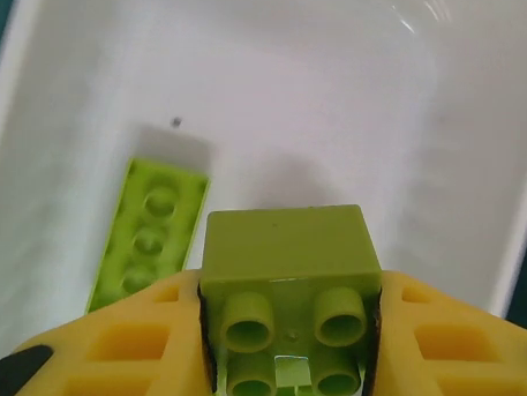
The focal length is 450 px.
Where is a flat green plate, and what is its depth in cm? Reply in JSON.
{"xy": [151, 223], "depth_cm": 17.4}
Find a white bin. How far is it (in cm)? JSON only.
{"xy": [503, 61], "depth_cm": 17.2}
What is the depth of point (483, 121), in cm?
18.4
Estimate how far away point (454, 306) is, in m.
0.076
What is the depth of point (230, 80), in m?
0.187
